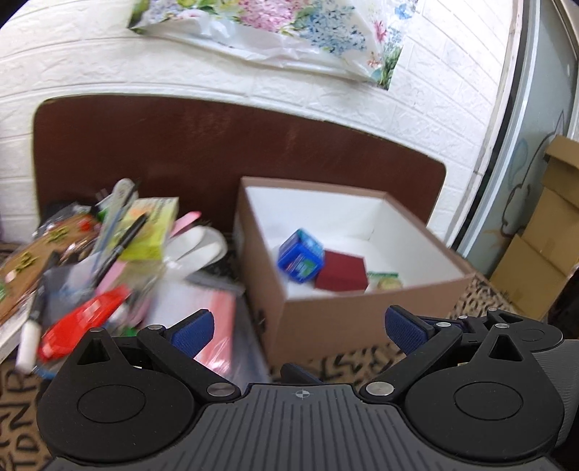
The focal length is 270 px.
What distance is the spot at pixel (x=243, y=426) from the camera at?
a) 3.0 cm
b) 4.7 cm
-> b
The spot at pixel (x=388, y=339) or the spot at pixel (x=512, y=205), which one's closer?
a) the spot at pixel (x=512, y=205)
b) the spot at pixel (x=388, y=339)
-> b
Judge whether the spot at pixel (x=103, y=155) lies more than 20 cm away from the camera.
a) Yes
b) No
-> a
Please tell me the depth of the spot at pixel (x=289, y=85) as seen from the camera.
a) 129.0 cm
b) 232.9 cm
c) 39.6 cm
d) 71.4 cm
-> c
How far from the camera would you say the spot at pixel (x=251, y=363) is?
a) 25.7 cm
b) 17.4 cm
-> a
How far away does the spot at pixel (x=345, y=276) sit from the point where this was shot?
a) 41.3 cm
b) 63.1 cm
-> a
Determine the distance from the spot at pixel (x=243, y=426) to the spot at pixel (x=388, y=339).
a) 73.4 cm
b) 34.5 cm
c) 332.9 cm
d) 156.3 cm
-> b
